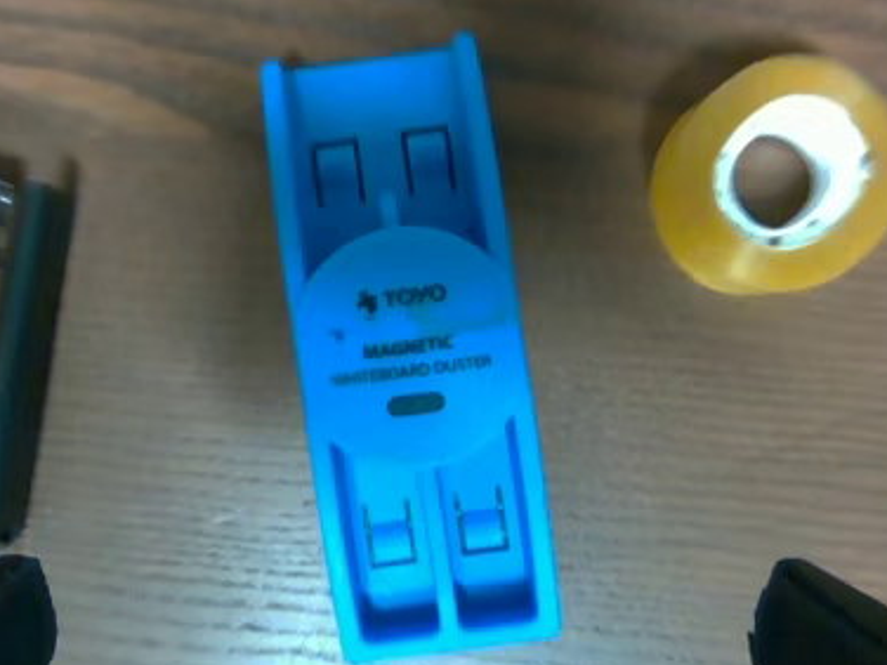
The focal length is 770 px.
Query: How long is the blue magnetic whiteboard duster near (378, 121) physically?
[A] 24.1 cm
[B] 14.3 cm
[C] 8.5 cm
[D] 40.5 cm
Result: B
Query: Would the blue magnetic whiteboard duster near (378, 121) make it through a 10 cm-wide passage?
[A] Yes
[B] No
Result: A
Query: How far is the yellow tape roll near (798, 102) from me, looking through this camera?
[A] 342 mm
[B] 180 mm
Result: B
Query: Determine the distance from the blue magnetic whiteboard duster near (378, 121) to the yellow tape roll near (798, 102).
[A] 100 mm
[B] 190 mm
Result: A
